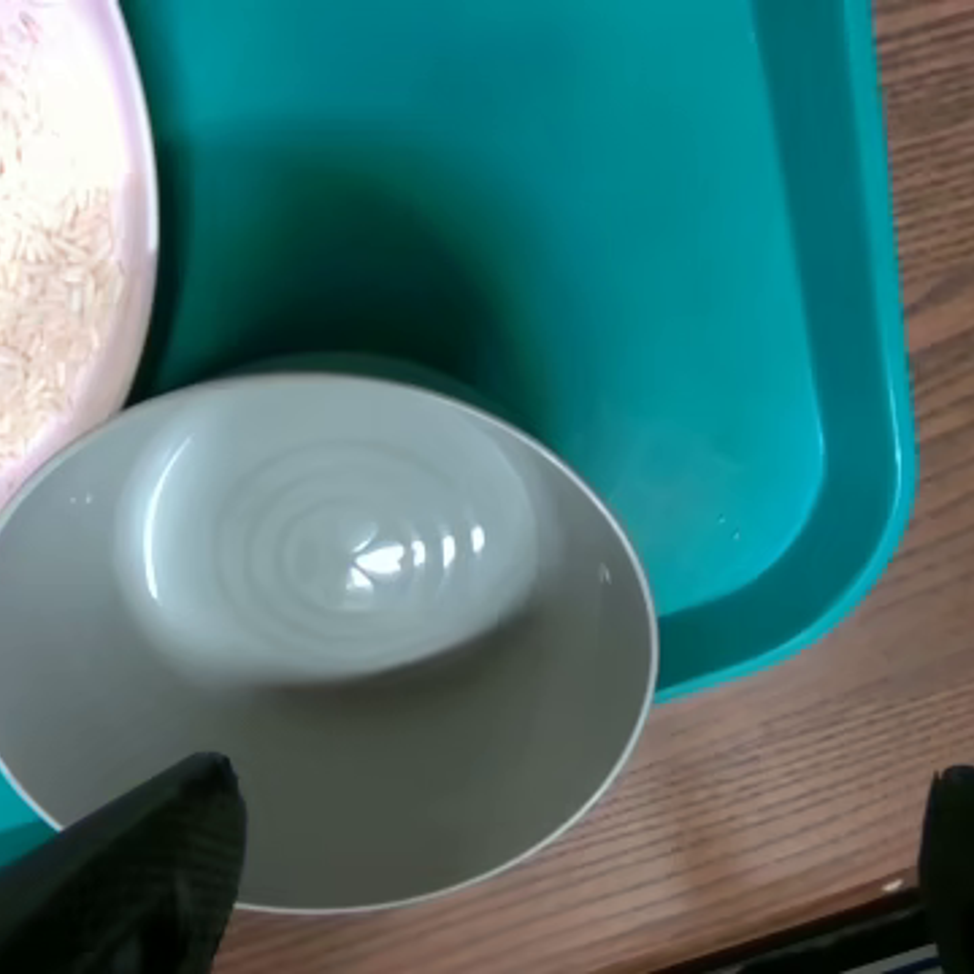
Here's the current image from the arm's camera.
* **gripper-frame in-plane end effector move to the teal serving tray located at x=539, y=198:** 1 centimeter to the left and 5 centimeters up
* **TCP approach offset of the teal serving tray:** 11 centimeters
